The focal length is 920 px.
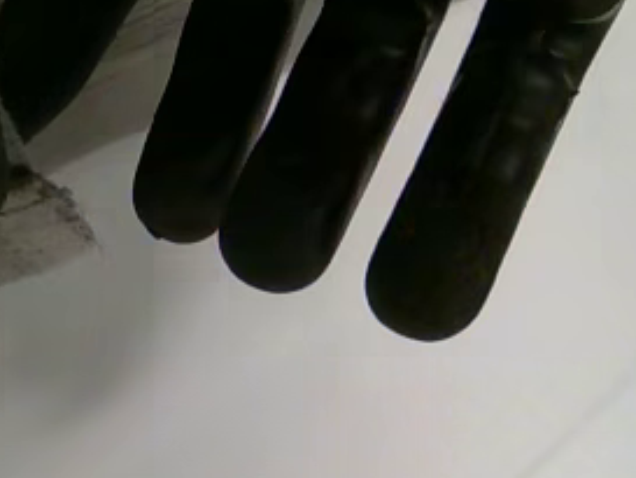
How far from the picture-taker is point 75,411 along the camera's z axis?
204 mm

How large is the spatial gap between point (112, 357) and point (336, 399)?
76 millimetres

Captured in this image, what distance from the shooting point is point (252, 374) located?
9.57 inches

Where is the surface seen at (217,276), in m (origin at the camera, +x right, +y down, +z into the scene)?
(-0.026, 0.010, 0.240)

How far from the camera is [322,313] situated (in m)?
0.265

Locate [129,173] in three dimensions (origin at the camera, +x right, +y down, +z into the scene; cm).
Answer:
(-4.7, -1.6, 22.5)

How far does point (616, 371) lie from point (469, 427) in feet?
0.302

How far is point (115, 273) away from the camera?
0.217 metres

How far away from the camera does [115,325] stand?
21.5 centimetres

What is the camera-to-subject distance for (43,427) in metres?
0.197

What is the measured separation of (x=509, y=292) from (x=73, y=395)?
174 mm

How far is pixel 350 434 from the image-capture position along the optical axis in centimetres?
26.6

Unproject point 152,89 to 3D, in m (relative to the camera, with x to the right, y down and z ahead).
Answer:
(-0.042, -0.038, 0.232)

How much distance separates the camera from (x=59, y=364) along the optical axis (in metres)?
0.202

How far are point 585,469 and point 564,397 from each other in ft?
0.093

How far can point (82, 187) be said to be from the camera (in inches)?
8.44
